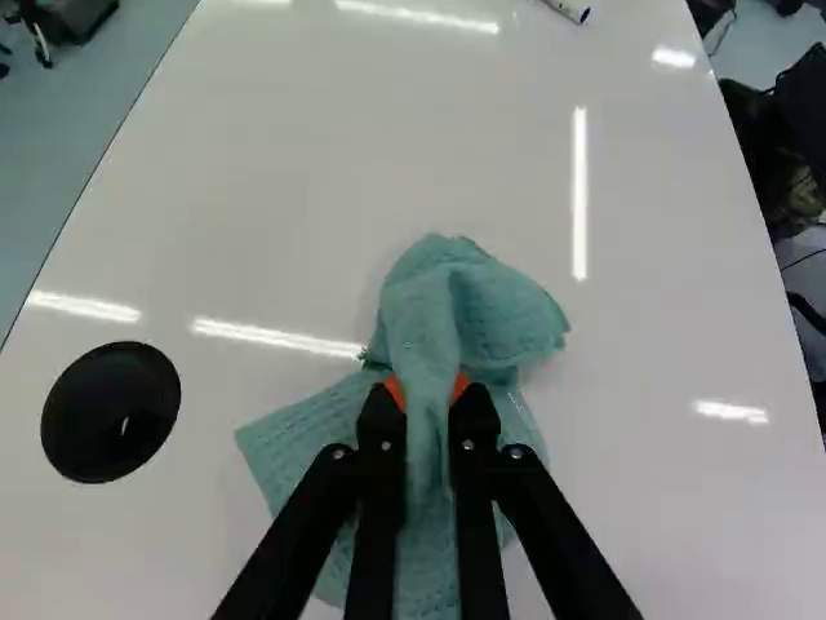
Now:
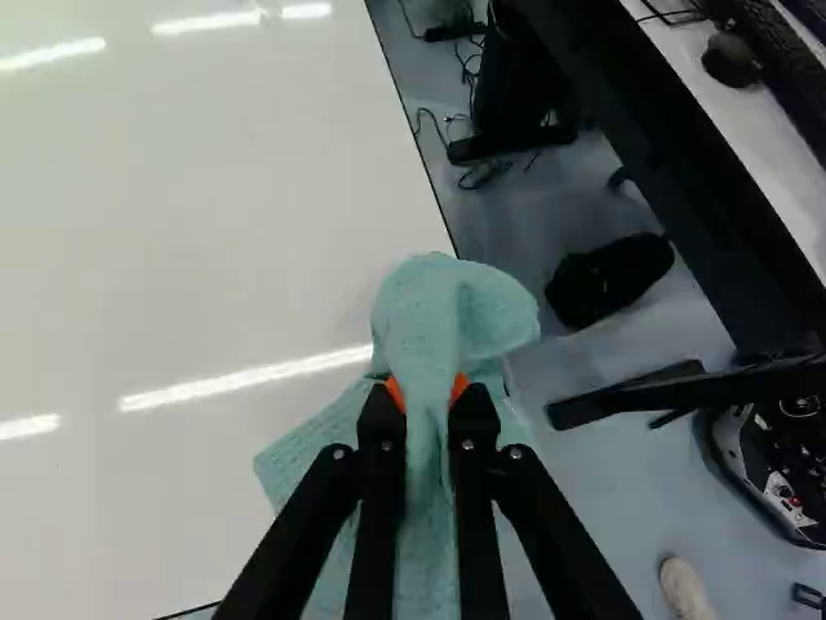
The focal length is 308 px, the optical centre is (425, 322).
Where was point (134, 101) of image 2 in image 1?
[470, 121]
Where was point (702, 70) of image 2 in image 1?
out of view
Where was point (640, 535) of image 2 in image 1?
out of view
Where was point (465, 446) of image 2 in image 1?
on the gripper
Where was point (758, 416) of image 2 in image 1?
out of view
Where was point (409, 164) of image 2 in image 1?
[772, 304]
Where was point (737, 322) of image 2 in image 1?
out of view
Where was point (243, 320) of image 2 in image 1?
[575, 449]
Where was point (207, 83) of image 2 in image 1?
[549, 126]
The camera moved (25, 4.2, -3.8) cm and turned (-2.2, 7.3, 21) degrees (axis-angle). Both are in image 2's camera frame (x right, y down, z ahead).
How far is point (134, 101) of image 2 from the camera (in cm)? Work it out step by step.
Same point in image 1: (470, 121)
Lens distortion: too large to triangulate
Depth ≈ 32.4 cm
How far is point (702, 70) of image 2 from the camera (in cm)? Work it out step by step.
Same point in image 1: out of view, so can't triangulate
Depth ≈ 39.3 cm
